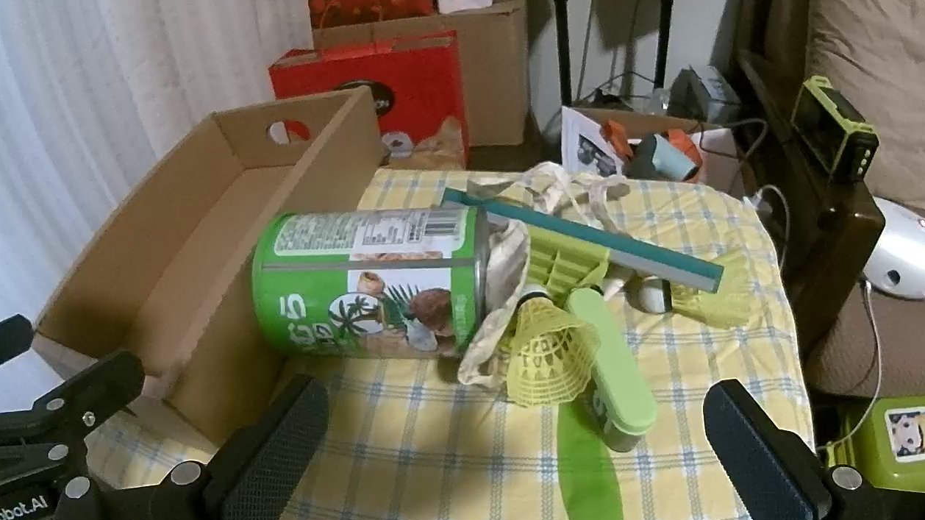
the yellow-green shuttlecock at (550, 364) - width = 5.0 cm
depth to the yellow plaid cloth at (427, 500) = 23.1 cm
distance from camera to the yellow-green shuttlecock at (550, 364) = 28.1 cm
